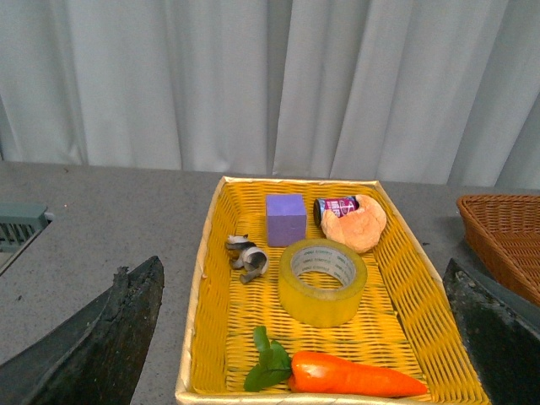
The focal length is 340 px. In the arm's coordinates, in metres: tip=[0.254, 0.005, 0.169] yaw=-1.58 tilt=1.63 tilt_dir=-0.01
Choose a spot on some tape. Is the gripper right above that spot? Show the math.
Tape: pixel (322, 280)
Where the gripper would land: below the image
Gap right in the image ≈ 0.071 m
Gap up in the image ≈ 0.294 m
Image right, in the arm's axes = (cos(yaw), sin(yaw)) = (cos(-1.58), sin(-1.58)) = (-0.009, -1.000)
Image up, in the arm's axes = (-sin(yaw), cos(yaw)) = (1.000, -0.009)
Move = gap right × image right + gap up × image up = 0.071 × (-0.009, -1.000) + 0.294 × (1.000, -0.009) = (0.293, -0.074) m
Target = tip + move = (0.254, 0.005) + (0.293, -0.074) = (0.547, -0.069) m
Length of the move = √(0.293² + (-0.074)²) = 0.302 m
Lined up (within 0.02 m)? 0.302 ≥ 0.02, so no
